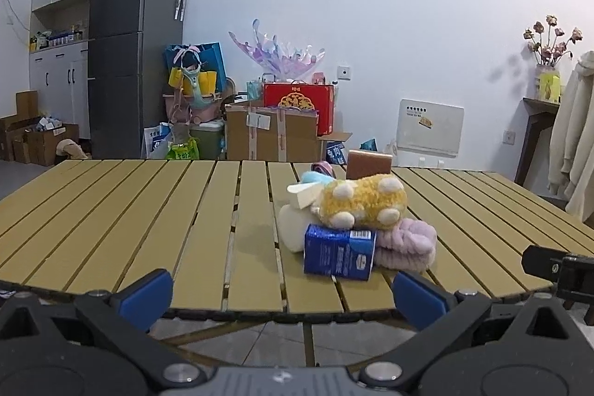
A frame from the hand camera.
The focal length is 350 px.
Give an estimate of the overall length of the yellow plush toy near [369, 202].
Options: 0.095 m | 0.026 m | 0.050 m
0.095 m
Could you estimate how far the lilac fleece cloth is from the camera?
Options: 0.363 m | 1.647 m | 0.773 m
0.363 m
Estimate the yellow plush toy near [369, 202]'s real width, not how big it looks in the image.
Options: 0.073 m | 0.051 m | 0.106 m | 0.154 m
0.051 m
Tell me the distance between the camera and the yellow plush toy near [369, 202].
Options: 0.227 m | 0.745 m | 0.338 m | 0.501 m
0.338 m
